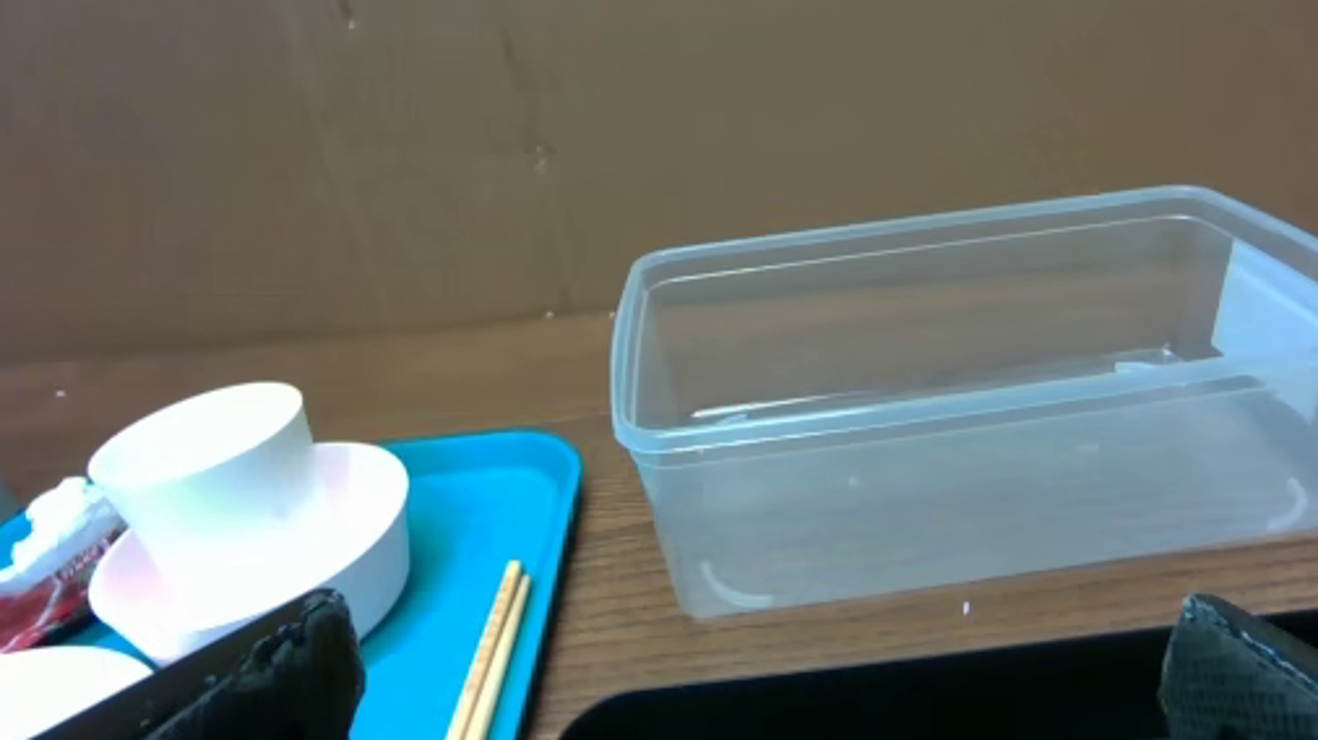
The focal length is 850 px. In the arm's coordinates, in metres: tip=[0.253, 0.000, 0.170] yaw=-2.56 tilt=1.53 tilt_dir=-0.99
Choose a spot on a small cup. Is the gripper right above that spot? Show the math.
Small cup: at (201, 472)
Spot straight below the gripper: below the image
Error right in the image ≈ -0.221 m
Error up in the image ≈ 0.188 m
Image right, in the arm's axes = (cos(yaw), sin(yaw)) = (cos(-2.56), sin(-2.56)) = (-0.836, -0.549)
Image up, in the arm's axes = (-sin(yaw), cos(yaw)) = (0.549, -0.836)
Move = error right × image right + error up × image up = -0.221 × (-0.836, -0.549) + 0.188 × (0.549, -0.836) = (0.288, -0.036) m
Target = tip + move = (0.253, 0.000) + (0.288, -0.036) = (0.541, -0.036) m
Length of the move = √(0.288² + (-0.036)²) = 0.290 m
Lined up (within 0.02 m)? 0.290 ≥ 0.02, so no
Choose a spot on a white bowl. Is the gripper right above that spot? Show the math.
White bowl: at (3, 697)
Spot straight below the gripper: below the image
Error right in the image ≈ -0.310 m
Error up in the image ≈ 0.155 m
Image right, in the arm's axes = (cos(yaw), sin(yaw)) = (cos(-2.56), sin(-2.56)) = (-0.836, -0.549)
Image up, in the arm's axes = (-sin(yaw), cos(yaw)) = (0.549, -0.836)
Move = error right × image right + error up × image up = -0.310 × (-0.836, -0.549) + 0.155 × (0.549, -0.836) = (0.344, 0.041) m
Target = tip + move = (0.253, 0.000) + (0.344, 0.041) = (0.597, 0.041) m
Length of the move = √(0.344² + 0.041²) = 0.346 m
Lined up (within 0.02 m)? 0.346 ≥ 0.02, so no
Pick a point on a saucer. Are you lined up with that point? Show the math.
Saucer: at (345, 543)
Spot straight below the gripper: below the image
Error right in the image ≈ -0.192 m
Error up in the image ≈ 0.208 m
Image right, in the arm's axes = (cos(yaw), sin(yaw)) = (cos(-2.56), sin(-2.56)) = (-0.836, -0.549)
Image up, in the arm's axes = (-sin(yaw), cos(yaw)) = (0.549, -0.836)
Move = error right × image right + error up × image up = -0.192 × (-0.836, -0.549) + 0.208 × (0.549, -0.836) = (0.275, -0.068) m
Target = tip + move = (0.253, 0.000) + (0.275, -0.068) = (0.528, -0.068) m
Length of the move = √(0.275² + (-0.068)²) = 0.283 m
Lined up (within 0.02 m)? 0.283 ≥ 0.02, so no
